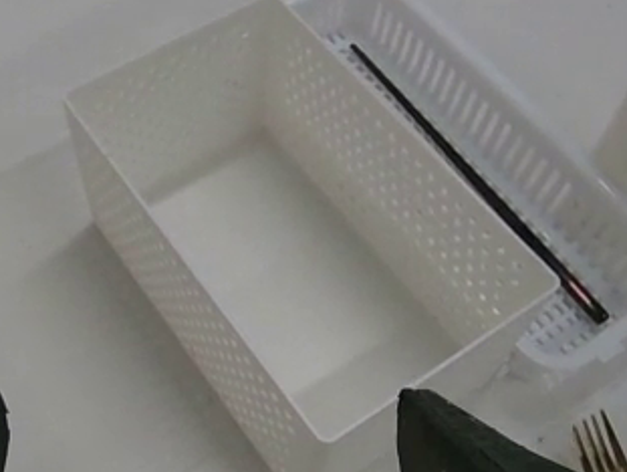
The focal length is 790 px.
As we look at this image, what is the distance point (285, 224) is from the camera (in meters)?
0.440

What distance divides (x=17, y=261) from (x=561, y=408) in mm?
292

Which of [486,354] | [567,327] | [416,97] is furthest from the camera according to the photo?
[416,97]

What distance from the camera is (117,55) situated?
500 mm

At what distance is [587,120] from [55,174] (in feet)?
1.049

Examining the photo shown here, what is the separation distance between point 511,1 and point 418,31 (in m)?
0.104

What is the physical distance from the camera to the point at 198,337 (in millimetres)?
354

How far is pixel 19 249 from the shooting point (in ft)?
1.368

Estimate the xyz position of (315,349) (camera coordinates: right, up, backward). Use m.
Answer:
(0.001, -0.058, -0.401)

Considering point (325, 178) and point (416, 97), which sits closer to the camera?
point (325, 178)

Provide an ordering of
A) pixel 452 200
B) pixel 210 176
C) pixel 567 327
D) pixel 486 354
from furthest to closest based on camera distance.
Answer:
pixel 210 176 → pixel 567 327 → pixel 452 200 → pixel 486 354

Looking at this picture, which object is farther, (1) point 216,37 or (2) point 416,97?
(2) point 416,97

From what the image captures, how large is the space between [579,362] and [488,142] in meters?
0.153

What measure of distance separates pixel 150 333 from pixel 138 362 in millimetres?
17

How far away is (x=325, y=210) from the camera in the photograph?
447mm

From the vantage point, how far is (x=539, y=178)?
0.451 metres

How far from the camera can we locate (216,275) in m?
0.417

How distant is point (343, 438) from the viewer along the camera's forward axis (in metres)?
0.284

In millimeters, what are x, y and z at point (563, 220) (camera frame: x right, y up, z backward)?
(134, 7, -447)

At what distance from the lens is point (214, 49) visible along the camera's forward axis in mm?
394

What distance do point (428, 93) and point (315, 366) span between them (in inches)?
7.58

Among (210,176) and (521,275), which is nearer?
(521,275)

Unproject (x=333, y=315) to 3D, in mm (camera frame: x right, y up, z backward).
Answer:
(10, -42, -412)
